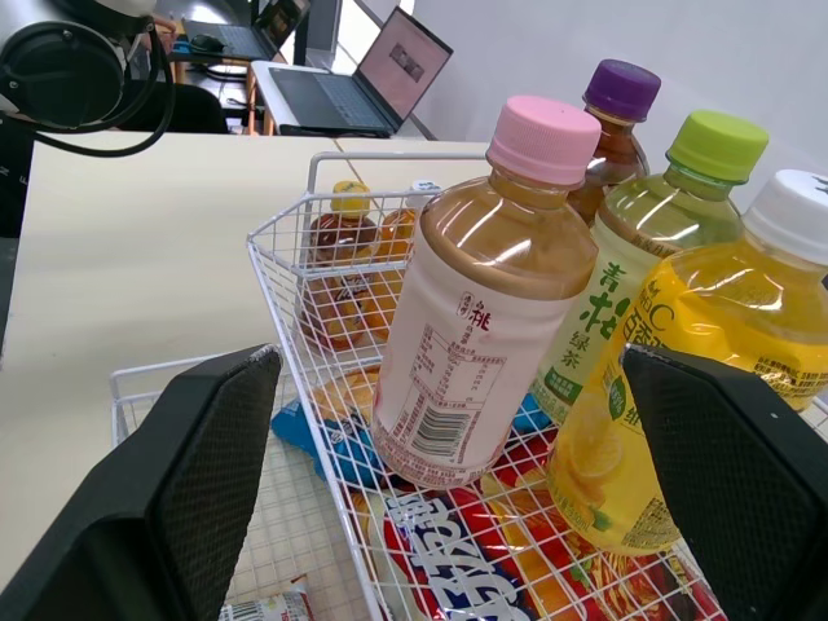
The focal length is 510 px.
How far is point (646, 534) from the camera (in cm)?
20.2
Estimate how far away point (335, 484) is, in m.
0.187
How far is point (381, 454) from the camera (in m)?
0.225
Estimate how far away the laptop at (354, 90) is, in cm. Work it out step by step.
True span ≈ 35.3 cm
Edge pixels: (296, 118), (447, 46)
Apparent span = √((447 − 296)² + (118 − 46)²) = 167 px
Distance = focal length × true span / apparent span = 510 × 35.3 / 167 = 107.8 cm
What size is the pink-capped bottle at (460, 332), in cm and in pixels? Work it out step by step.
True span ≈ 15.7 cm
Edge pixels: (392, 467), (575, 107)
Apparent span = √((575 − 392)² + (467 − 107)²) = 404 px
